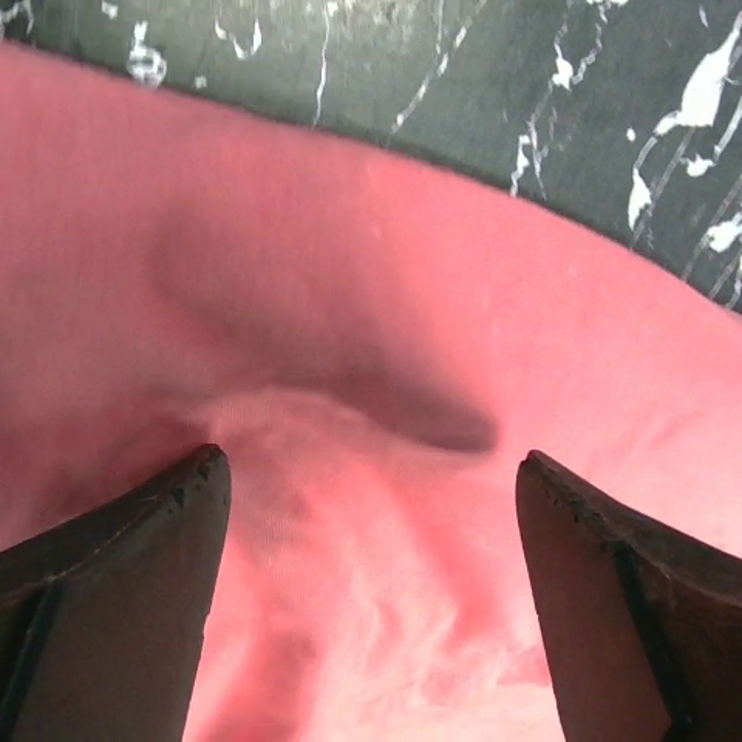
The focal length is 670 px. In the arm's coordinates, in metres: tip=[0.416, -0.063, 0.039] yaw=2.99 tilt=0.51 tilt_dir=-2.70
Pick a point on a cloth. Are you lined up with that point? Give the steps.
Cloth: pixel (85, 274)
Spot straight below the gripper: (334, 404)
Error right in the image ≈ -0.048 m
Error up in the image ≈ 0.045 m
Image right, in the arm's axes = (cos(yaw), sin(yaw)) = (cos(2.99), sin(2.99)) = (-0.989, 0.151)
Image up, in the arm's axes = (-sin(yaw), cos(yaw)) = (-0.151, -0.989)
Move = error right · image right + error up · image up = -0.048 · (-0.989, 0.151) + 0.045 · (-0.151, -0.989) = (0.041, -0.052) m
New position = tip + move = (0.416, -0.063) + (0.041, -0.052) = (0.457, -0.115) m
Distance to move = √(0.041² + (-0.052)²) = 0.066 m
Lined up (within 0.02 m)? 0.066 ≥ 0.02, so no
